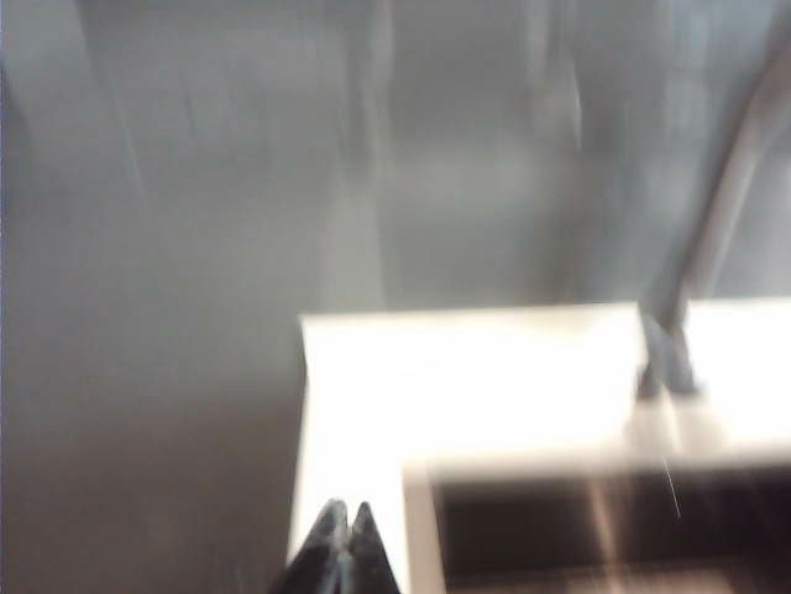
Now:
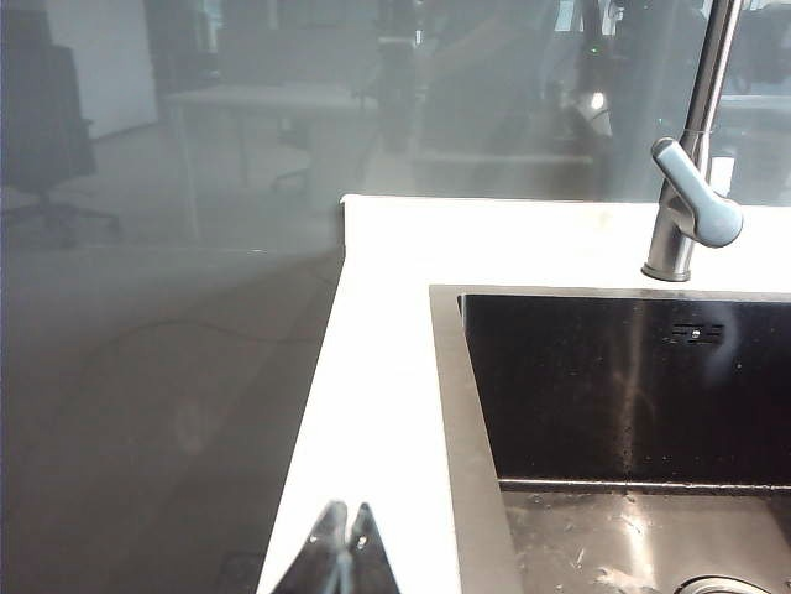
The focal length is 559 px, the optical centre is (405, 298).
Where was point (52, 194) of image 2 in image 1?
out of view
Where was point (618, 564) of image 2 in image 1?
out of view
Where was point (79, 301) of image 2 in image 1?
[23, 484]
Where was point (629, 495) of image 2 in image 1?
out of view
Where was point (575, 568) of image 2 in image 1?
out of view
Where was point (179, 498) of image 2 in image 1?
out of view
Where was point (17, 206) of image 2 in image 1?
out of view
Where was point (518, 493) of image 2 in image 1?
out of view
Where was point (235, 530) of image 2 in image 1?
out of view
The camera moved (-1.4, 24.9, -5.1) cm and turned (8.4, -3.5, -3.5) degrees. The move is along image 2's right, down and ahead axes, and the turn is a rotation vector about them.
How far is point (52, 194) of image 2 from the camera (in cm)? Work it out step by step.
Match in image 1: out of view, so can't triangulate
Estimated depth: about 57.7 cm
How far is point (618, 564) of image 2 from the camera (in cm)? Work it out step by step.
Match in image 1: out of view, so can't triangulate
Estimated depth: about 48.5 cm
